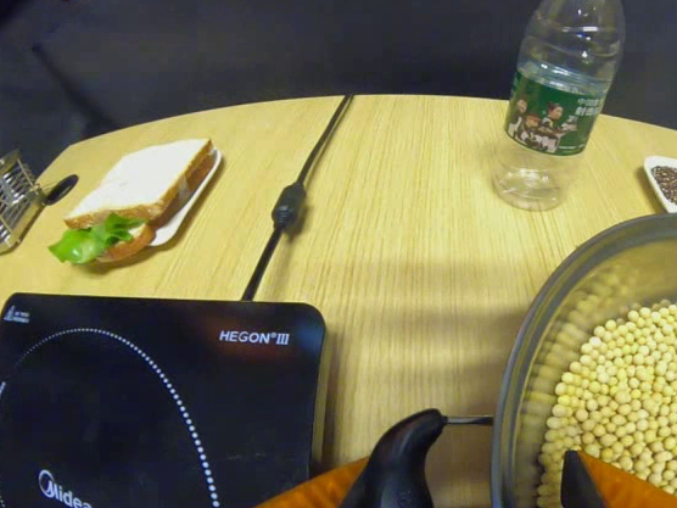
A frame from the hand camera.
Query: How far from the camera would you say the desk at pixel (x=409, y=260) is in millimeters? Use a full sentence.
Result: The desk at pixel (x=409, y=260) has a depth from the camera of 238 mm.
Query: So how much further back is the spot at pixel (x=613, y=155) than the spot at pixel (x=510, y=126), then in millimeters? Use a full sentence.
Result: The spot at pixel (x=613, y=155) is farther from the camera than the spot at pixel (x=510, y=126) by 75 mm.
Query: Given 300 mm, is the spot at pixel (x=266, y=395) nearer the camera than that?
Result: yep
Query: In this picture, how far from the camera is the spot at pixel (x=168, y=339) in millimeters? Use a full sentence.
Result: Seen from the camera, the spot at pixel (x=168, y=339) lies at a depth of 165 mm.
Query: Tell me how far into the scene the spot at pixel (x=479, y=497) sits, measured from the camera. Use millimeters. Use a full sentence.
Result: The distance from the camera to the spot at pixel (x=479, y=497) is 132 mm.
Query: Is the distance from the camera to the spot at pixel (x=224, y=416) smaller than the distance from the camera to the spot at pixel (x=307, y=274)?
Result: yep
